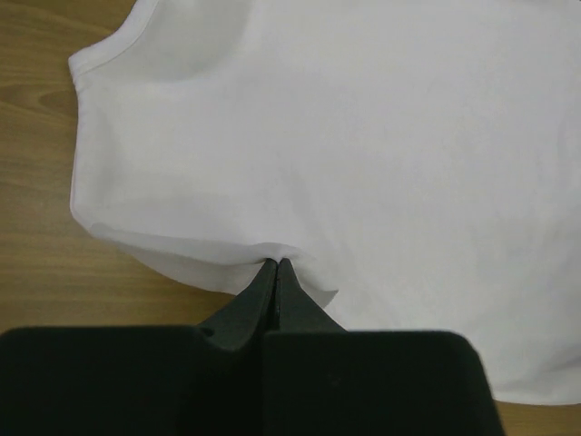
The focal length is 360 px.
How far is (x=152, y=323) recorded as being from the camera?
24.5 centimetres

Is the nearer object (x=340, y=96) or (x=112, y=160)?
(x=112, y=160)

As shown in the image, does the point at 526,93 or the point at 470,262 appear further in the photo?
the point at 526,93

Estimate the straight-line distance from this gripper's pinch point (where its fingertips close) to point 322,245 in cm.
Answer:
14.0

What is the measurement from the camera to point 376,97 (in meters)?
0.309

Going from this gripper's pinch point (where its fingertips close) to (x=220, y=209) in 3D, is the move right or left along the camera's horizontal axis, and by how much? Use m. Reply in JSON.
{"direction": "left", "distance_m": 0.047}

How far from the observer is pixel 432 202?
1.049 ft

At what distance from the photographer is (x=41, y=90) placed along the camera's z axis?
23.3 centimetres

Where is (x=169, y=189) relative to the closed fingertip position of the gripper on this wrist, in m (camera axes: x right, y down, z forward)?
(-0.082, -0.042, 0.103)

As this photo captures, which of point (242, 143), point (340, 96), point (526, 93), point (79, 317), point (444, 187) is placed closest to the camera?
point (79, 317)

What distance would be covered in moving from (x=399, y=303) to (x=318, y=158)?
0.463 feet

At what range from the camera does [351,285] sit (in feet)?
0.955

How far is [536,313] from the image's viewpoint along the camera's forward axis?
0.349 metres

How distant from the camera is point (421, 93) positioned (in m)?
0.324

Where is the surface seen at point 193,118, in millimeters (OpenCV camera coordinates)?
(-73, -77, 261)

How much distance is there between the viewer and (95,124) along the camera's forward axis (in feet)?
0.784

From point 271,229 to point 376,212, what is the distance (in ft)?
0.303

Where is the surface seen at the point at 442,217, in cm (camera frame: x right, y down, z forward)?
(13.6, -0.4, 32.2)

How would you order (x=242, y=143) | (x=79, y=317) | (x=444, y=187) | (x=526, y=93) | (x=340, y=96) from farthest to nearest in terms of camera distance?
(x=526, y=93), (x=444, y=187), (x=340, y=96), (x=242, y=143), (x=79, y=317)

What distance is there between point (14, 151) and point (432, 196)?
32.0cm

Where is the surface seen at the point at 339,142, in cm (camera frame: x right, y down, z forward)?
(3.8, -6.7, 29.5)

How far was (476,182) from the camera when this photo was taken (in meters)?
0.336

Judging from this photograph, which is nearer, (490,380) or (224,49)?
(224,49)

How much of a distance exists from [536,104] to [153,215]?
15.35 inches

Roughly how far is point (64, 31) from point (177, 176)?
0.122 meters

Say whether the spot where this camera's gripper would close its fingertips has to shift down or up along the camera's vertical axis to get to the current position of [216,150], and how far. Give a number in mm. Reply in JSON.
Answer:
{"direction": "up", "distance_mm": 72}

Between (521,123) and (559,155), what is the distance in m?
0.060
